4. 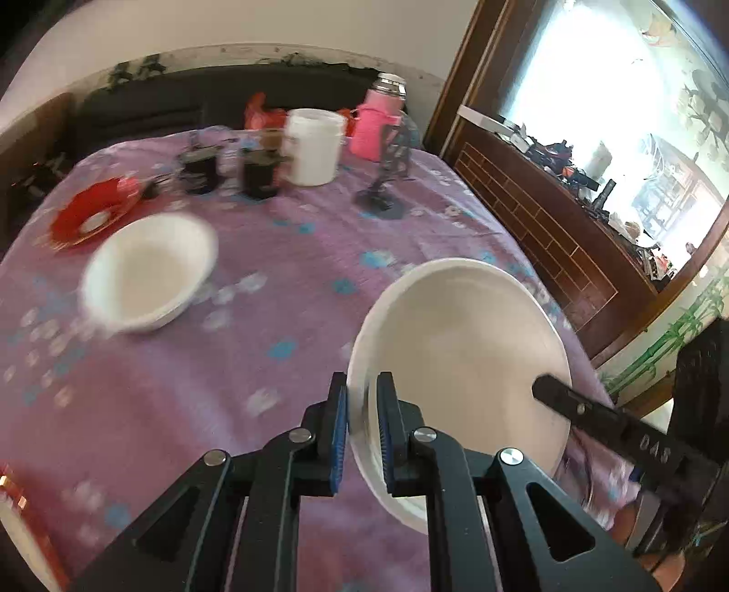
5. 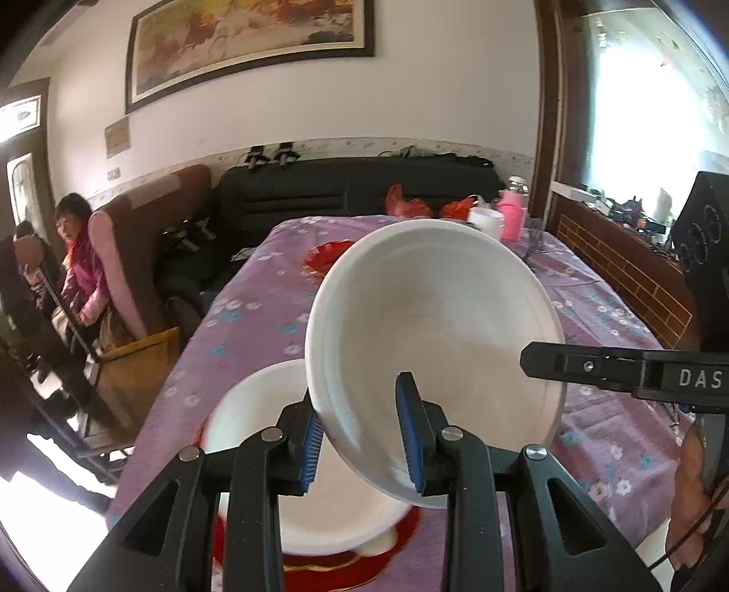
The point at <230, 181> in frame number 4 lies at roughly 35.4 cm from the camera.
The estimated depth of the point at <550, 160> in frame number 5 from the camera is 133.6 cm.
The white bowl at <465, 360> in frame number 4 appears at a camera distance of 15.9 cm.
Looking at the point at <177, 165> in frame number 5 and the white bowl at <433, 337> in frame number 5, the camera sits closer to the white bowl at <433, 337> in frame number 5.
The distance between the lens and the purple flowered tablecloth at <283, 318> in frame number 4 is 24.0 cm.
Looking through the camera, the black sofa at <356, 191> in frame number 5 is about 152.5 cm away.
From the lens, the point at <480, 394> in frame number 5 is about 14.3 cm away.
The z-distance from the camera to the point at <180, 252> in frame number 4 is 22.4 cm.
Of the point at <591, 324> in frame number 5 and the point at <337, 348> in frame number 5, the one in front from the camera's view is the point at <337, 348> in frame number 5.
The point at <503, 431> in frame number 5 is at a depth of 12.8 cm.
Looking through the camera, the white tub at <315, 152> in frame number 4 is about 34.9 cm away.
